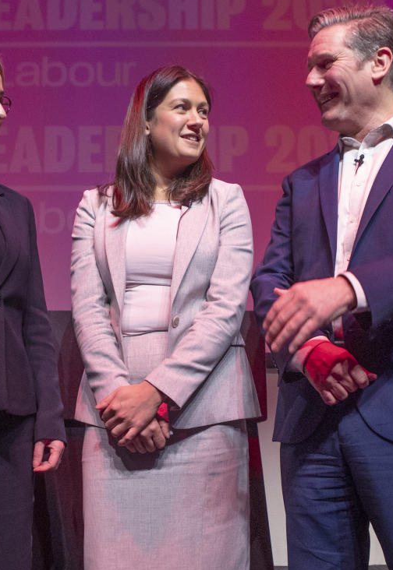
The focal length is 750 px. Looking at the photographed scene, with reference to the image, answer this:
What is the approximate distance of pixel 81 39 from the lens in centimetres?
363

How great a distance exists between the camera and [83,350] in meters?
1.70

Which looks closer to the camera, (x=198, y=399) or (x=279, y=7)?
(x=198, y=399)

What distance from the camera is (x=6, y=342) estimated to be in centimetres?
155

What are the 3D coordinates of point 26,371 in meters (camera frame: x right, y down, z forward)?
(-0.37, 0.19, 1.59)

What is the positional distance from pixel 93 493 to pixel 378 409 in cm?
65

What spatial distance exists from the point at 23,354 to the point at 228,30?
2.51 metres

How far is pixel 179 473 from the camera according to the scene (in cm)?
160

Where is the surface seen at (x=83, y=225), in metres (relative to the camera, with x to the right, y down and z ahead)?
(-0.28, -0.14, 1.84)

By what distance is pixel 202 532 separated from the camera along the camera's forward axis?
1.59m

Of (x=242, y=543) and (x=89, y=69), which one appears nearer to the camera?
(x=242, y=543)

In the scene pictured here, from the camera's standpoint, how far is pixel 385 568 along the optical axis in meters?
4.01

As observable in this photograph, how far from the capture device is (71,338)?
77.7 inches

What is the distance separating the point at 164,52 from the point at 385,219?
2386 millimetres

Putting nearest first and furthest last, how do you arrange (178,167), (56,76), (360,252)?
1. (360,252)
2. (178,167)
3. (56,76)

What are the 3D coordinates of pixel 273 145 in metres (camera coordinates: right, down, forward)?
(0.36, -0.65, 3.61)

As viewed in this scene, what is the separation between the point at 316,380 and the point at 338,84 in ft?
2.18

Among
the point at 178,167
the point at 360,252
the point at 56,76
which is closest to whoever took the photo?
the point at 360,252

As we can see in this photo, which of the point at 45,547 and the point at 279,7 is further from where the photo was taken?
the point at 279,7

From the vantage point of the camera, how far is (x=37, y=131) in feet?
11.7

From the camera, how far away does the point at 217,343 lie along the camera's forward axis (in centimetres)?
163

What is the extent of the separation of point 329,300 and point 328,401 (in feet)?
0.64

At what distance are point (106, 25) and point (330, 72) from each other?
2229 mm
